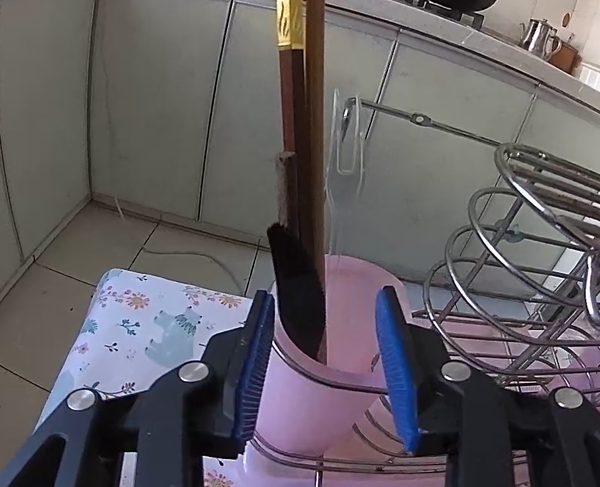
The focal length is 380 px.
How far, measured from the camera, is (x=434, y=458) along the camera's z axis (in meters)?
0.22

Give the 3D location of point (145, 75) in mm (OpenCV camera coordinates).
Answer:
(-405, -421, 862)

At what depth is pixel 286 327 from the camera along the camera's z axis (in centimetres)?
14.0

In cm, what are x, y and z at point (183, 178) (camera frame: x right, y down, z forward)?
(-33.0, -17.8, 103.7)

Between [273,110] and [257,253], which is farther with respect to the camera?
[257,253]

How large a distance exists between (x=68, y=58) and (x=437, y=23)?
35.12 inches

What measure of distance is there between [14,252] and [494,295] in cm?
139.4

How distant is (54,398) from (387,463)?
23.1 centimetres

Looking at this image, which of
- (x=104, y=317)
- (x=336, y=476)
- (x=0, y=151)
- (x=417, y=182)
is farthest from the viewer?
(x=417, y=182)

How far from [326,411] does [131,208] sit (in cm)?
112.3

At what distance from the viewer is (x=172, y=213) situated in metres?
1.12

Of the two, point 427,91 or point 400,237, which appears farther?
point 400,237

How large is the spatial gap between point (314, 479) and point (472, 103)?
89.9 cm

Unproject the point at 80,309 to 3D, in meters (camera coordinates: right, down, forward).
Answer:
(-0.540, 0.175, 0.828)

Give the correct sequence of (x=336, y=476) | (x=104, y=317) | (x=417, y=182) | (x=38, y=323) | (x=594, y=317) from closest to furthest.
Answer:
(x=594, y=317), (x=336, y=476), (x=104, y=317), (x=38, y=323), (x=417, y=182)

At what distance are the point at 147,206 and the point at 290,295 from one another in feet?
3.58

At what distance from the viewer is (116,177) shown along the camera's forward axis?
1.06 m

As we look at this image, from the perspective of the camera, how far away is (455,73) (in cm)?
79.6

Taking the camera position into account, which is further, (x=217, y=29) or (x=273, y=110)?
(x=273, y=110)

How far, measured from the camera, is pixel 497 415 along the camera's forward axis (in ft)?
0.21

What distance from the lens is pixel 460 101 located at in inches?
32.92

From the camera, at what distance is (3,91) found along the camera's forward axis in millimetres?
554

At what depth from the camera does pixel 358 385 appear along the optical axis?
0.13 metres
